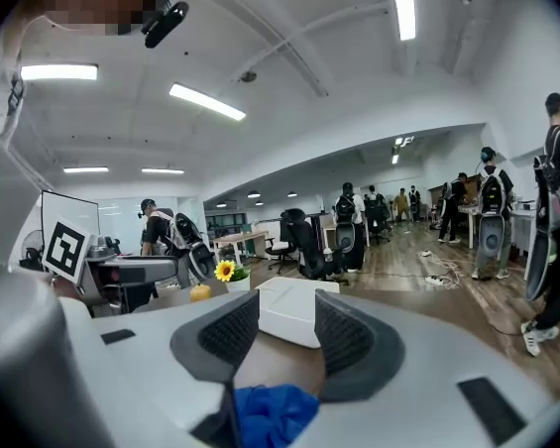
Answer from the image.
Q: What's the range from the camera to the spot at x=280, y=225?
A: Approx. 3.202 m
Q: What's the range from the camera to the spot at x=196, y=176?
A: Approx. 5.017 m
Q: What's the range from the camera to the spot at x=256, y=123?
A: Approx. 3.238 m
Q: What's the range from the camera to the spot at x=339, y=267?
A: Approx. 1.559 m
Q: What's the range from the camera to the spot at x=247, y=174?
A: Approx. 3.799 m
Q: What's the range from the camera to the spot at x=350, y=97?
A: Approx. 2.020 m
